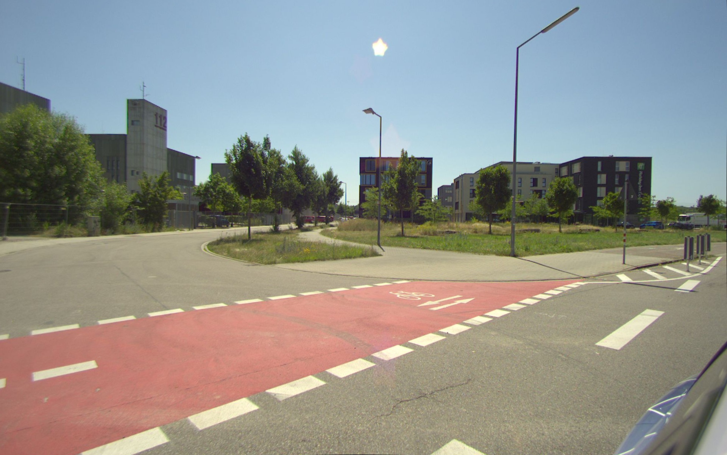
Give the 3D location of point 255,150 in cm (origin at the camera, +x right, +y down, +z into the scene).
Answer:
(-659, -446, 2393)

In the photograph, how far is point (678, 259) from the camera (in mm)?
15002

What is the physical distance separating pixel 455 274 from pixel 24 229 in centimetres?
2735

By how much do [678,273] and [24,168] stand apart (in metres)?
35.5

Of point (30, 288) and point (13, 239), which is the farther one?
point (13, 239)

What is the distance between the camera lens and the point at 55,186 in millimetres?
26103

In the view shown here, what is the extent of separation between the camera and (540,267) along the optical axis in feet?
39.8

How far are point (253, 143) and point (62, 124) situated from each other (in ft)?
57.9

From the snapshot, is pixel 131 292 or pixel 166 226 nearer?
pixel 131 292

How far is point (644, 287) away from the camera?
879 centimetres

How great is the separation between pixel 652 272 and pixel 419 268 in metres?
7.02

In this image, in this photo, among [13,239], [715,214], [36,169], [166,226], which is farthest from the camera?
[715,214]

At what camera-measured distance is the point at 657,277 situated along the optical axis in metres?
10.6

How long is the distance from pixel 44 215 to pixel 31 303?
79.3ft

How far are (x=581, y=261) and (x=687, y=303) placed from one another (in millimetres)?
6767

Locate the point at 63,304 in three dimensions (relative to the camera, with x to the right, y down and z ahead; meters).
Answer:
(-5.18, 1.37, 6.60)

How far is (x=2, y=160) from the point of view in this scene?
25514 millimetres

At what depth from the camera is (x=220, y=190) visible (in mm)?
47963

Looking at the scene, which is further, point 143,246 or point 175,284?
point 143,246

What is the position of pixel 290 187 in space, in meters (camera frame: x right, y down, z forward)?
(-5.96, -2.99, 33.19)

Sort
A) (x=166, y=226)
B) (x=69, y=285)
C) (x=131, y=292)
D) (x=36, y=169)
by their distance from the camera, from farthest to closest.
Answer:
(x=166, y=226) → (x=36, y=169) → (x=69, y=285) → (x=131, y=292)

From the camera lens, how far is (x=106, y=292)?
767cm

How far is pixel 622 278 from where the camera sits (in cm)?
1015
